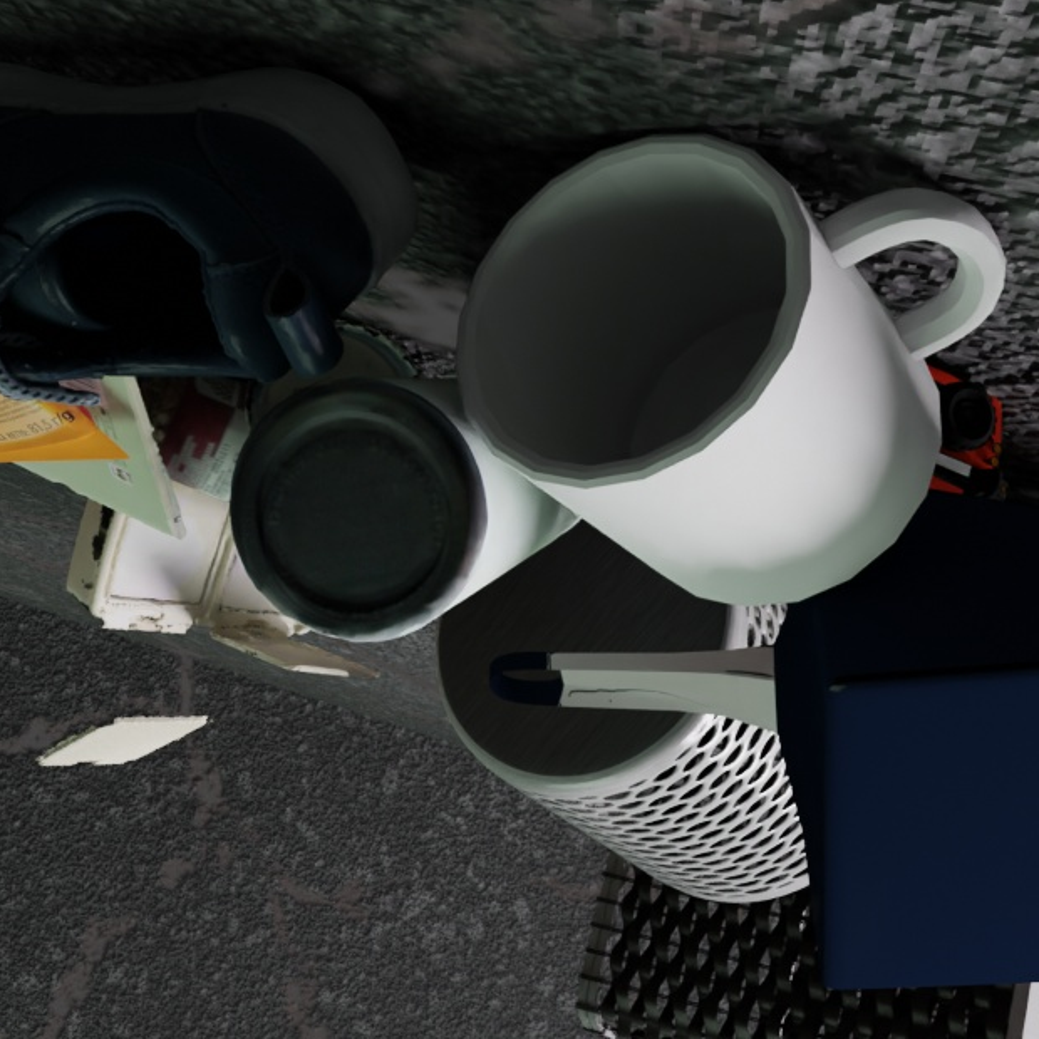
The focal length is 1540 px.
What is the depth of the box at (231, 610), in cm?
77.7
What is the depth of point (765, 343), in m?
0.336
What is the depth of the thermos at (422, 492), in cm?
47.9
